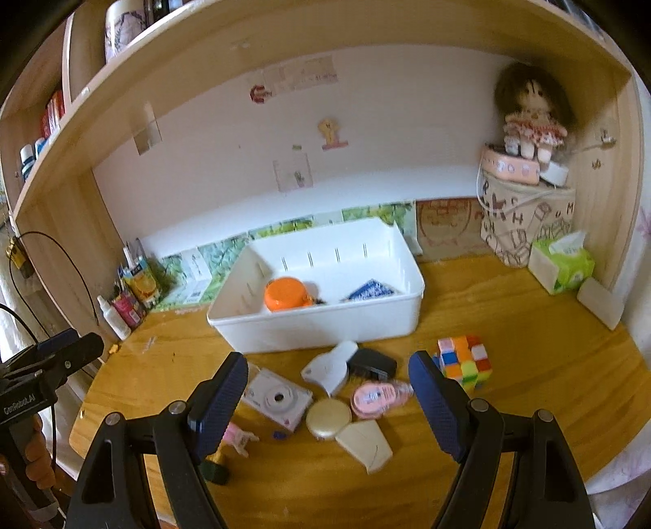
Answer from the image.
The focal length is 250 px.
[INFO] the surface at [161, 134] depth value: 387 millimetres
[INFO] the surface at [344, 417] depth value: 261 millimetres
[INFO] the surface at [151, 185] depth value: 460 millimetres
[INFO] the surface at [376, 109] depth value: 377 millimetres
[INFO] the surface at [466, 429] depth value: 61 millimetres
